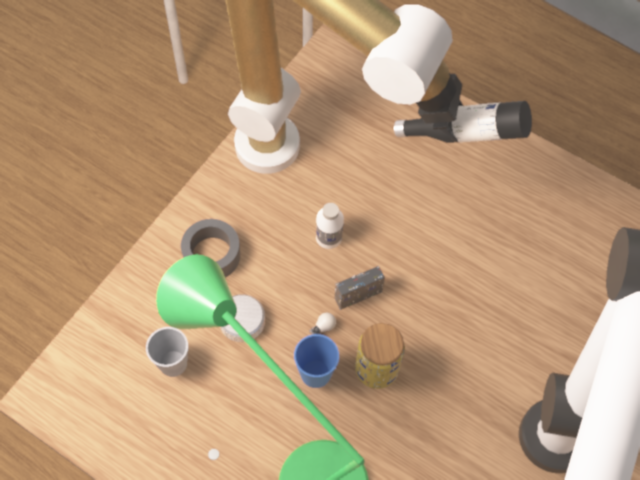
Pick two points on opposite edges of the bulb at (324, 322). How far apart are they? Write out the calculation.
Physical span ≈ 4.6 cm
Edge pixels: (314, 333), (332, 315)
Apparent span = √((332 − 314)² + (333 − 315)²) = 25 px
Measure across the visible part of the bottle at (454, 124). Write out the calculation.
Physical span ≈ 23.7 cm
Edge pixels: (394, 128), (531, 119)
Apparent span = √((531 − 394)² + (128 − 119)²) = 137 px
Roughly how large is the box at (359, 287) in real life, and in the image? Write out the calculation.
Physical span ≈ 10.0 cm
Edge pixels: (334, 298), (384, 277)
Apparent span = √((384 − 334)² + (298 − 277)²) = 54 px
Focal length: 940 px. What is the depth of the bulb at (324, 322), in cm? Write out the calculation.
Depth = focal length × physical span / apparent span = 940 × 4.6 / 25 = 173.0 cm
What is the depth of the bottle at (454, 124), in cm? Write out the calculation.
Depth = focal length × physical span / apparent span = 940 × 23.7 / 137 = 162.6 cm
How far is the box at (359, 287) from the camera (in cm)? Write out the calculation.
Depth = focal length × physical span / apparent span = 940 × 10.0 / 54 = 174.1 cm
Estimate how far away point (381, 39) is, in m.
1.38
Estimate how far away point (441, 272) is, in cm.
181.0
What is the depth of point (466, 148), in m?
1.94
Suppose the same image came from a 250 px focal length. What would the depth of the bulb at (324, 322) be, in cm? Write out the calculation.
Depth = focal length × physical span / apparent span = 250 × 4.6 / 25 = 46.0 cm
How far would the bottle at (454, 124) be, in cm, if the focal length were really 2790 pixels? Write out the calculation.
Depth = focal length × physical span / apparent span = 2790 × 23.7 / 137 = 482.6 cm
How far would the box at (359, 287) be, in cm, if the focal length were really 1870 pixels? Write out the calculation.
Depth = focal length × physical span / apparent span = 1870 × 10.0 / 54 = 346.3 cm
